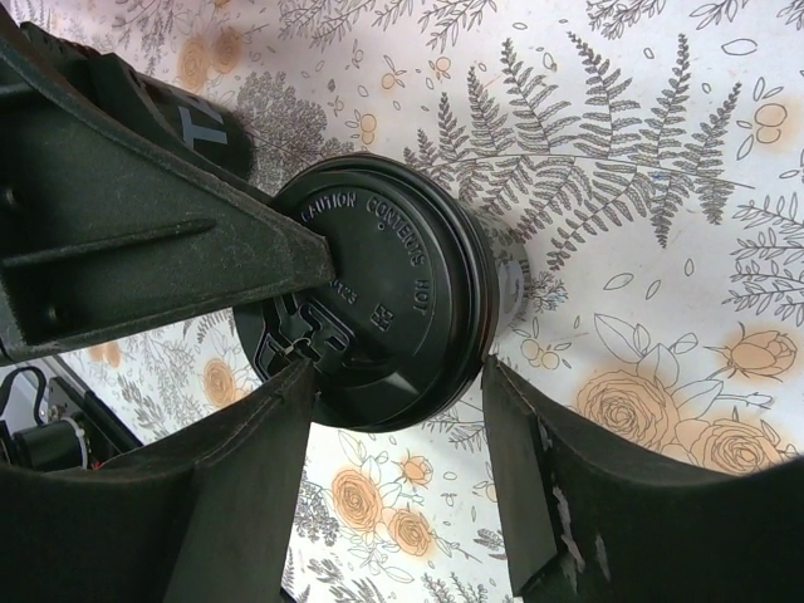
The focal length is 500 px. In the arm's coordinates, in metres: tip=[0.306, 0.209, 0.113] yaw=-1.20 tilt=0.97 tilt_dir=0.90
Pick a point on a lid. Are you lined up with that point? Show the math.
Lid: at (397, 333)
Where the gripper would land if lowered straight down: (397, 370)
Offset right in the picture ≈ 0.002 m
Offset up in the picture ≈ 0.012 m
Picture right, in the arm's axes = (cos(yaw), sin(yaw)) = (cos(-1.20), sin(-1.20)) = (0.362, -0.932)
Picture up, in the arm's axes = (-sin(yaw), cos(yaw)) = (0.932, 0.362)
Move = offset right × picture right + offset up × picture up = 0.002 × (0.362, -0.932) + 0.012 × (0.932, 0.362) = (0.012, 0.002) m
Target = tip + move = (0.306, 0.209) + (0.012, 0.002) = (0.318, 0.211) m
Distance to move = √(0.012² + 0.002²) = 0.012 m
Lined up (within 0.02 m)? 0.012 < 0.02, so yes
